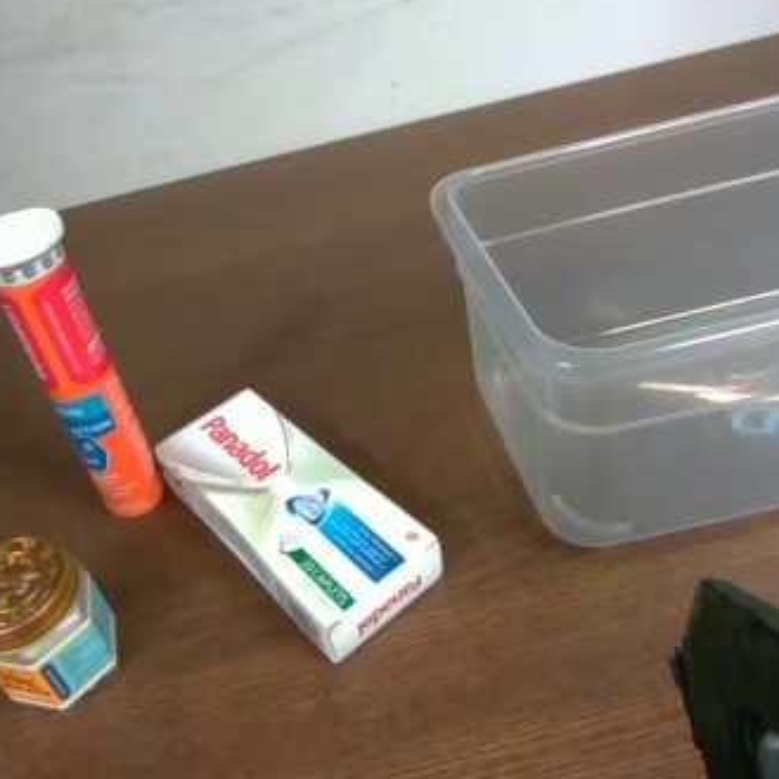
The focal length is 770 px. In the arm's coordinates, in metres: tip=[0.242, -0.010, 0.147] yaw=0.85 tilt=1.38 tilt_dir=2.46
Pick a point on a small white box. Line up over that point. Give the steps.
Small white box: at (339, 552)
Where the gripper would land: below the image
Offset right in the image ~ -0.016 m
Offset up in the image ~ 0.117 m
Image right, in the arm's axes = (cos(yaw), sin(yaw)) = (cos(0.85), sin(0.85)) = (0.660, 0.751)
Image up, in the arm's axes = (-sin(yaw), cos(yaw)) = (-0.751, 0.660)
Move = offset right * image right + offset up * image up = -0.016 * (0.660, 0.751) + 0.117 * (-0.751, 0.660) = (-0.098, 0.065) m
Target = tip + move = (0.242, -0.010) + (-0.098, 0.065) = (0.144, 0.055) m
Distance to move = sqrt((-0.098)**2 + 0.065**2) = 0.118 m
Lined up to begin with (within 0.02 m)? 0.118 >= 0.02, so no
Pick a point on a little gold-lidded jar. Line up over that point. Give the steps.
Little gold-lidded jar: at (34, 612)
Where the gripper would land: below the image
Offset right in the image ~ -0.111 m
Offset up in the image ~ 0.088 m
Image right, in the arm's axes = (cos(yaw), sin(yaw)) = (cos(0.85), sin(0.85)) = (0.660, 0.751)
Image up, in the arm's axes = (-sin(yaw), cos(yaw)) = (-0.751, 0.660)
Move = offset right * image right + offset up * image up = -0.111 * (0.660, 0.751) + 0.088 * (-0.751, 0.660) = (-0.139, -0.025) m
Target = tip + move = (0.242, -0.010) + (-0.139, -0.025) = (0.103, -0.035) m
Distance to move = sqrt((-0.139)**2 + (-0.025)**2) = 0.141 m
Lined up to begin with (within 0.02 m)? 0.141 >= 0.02, so no
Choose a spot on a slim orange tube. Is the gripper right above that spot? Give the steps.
Slim orange tube: at (13, 247)
Where the gripper would land: below the image
Offset right in the image ~ -0.107 m
Offset up in the image ~ 0.169 m
Image right, in the arm's axes = (cos(yaw), sin(yaw)) = (cos(0.85), sin(0.85)) = (0.660, 0.751)
Image up, in the arm's axes = (-sin(yaw), cos(yaw)) = (-0.751, 0.660)
Move = offset right * image right + offset up * image up = -0.107 * (0.660, 0.751) + 0.169 * (-0.751, 0.660) = (-0.198, 0.031) m
Target = tip + move = (0.242, -0.010) + (-0.198, 0.031) = (0.044, 0.021) m
Distance to move = sqrt((-0.198)**2 + 0.031**2) = 0.200 m
Lined up (within 0.02 m)? 0.200 >= 0.02, so no
